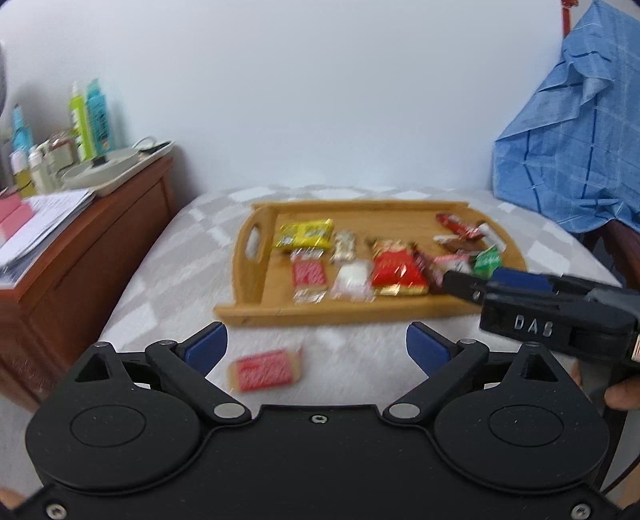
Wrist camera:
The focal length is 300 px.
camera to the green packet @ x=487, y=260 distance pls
31.7 centimetres

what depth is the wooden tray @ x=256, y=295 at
31.2 centimetres

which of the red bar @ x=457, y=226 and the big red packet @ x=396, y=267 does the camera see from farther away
The red bar

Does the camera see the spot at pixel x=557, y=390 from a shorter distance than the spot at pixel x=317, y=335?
Yes

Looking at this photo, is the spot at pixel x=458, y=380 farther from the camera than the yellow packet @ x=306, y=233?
No

